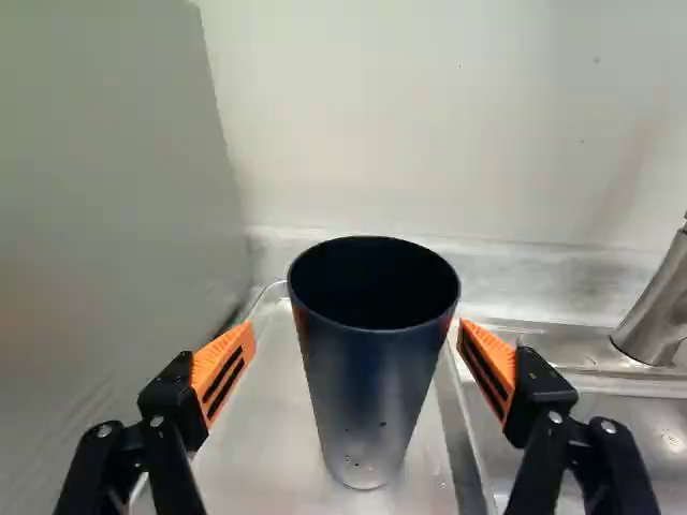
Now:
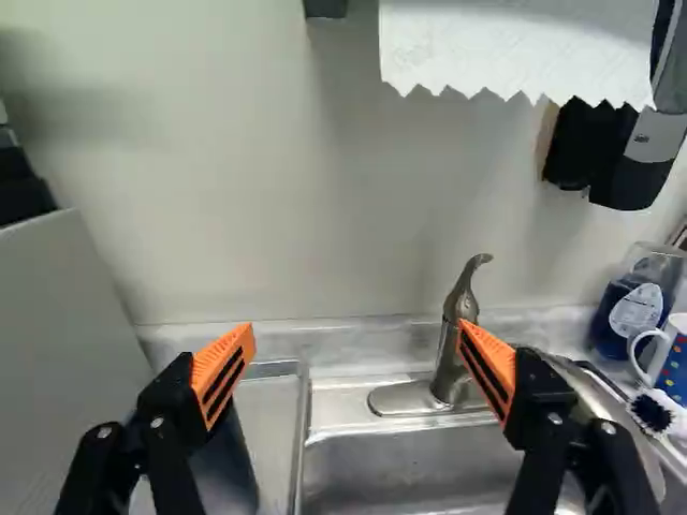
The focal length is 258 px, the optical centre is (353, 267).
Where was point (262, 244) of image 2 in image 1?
[412, 116]
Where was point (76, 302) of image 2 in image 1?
[200, 140]
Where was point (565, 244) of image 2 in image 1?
out of view
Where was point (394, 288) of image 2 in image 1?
[573, 204]
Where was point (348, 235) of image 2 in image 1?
[536, 111]
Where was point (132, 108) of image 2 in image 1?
out of view
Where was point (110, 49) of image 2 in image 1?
out of view
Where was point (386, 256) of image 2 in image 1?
[581, 152]
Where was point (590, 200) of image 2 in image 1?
out of view
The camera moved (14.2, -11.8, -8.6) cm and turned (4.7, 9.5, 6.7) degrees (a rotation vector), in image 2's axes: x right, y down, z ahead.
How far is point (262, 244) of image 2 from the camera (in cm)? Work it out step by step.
Match in image 1: (412, 116)
Lens distortion: small
Corrected for the turn = (412, 116) rotated by (-4.7, -9.5, -6.7) degrees = (351, 142)
Parallax in y = 142 - 244 = -102 px
Pixels from centre = 142 - 267 = -125 px
Depth = (focal length * move down - pixels from centre * move ahead) / parallax = (258 * (-11.8) - (-125) * (-8.6)) / (-102) = (-3044.4 - 1075) / (-102) = -4119.4 / (-102) = 40.4 cm
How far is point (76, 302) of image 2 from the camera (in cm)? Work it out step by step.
Match in image 1: (200, 140)
Lens distortion: too large to triangulate
Depth by eye: about 29.8 cm
